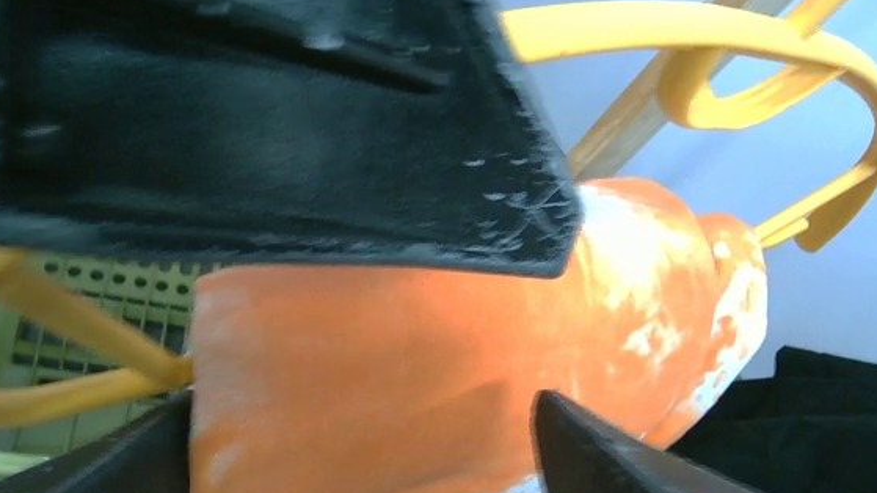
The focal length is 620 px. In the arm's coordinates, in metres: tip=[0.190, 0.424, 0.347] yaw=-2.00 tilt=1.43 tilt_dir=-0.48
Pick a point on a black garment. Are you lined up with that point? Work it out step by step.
Black garment: at (797, 434)
Going straight down, the gripper lands at: (368, 401)
Offset right in the image ≈ 0.229 m
Offset up in the image ≈ 0.040 m (measured parallel to the ground, though from here the point appears below the landing spot)
Image right, in the arm's axes = (cos(yaw), sin(yaw)) = (cos(-2.00), sin(-2.00)) = (-0.416, -0.909)
Image up, in the arm's axes = (-sin(yaw), cos(yaw)) = (0.909, -0.416)
Move = offset right * image right + offset up * image up = 0.229 * (-0.416, -0.909) + 0.040 * (0.909, -0.416) = (-0.059, -0.225) m
Target = tip + move = (0.190, 0.424) + (-0.059, -0.225) = (0.131, 0.199) m
Distance to move = sqrt((-0.059)^2 + (-0.225)^2) = 0.233 m
Lined up (within 0.02 m)? 0.233 >= 0.02, so no
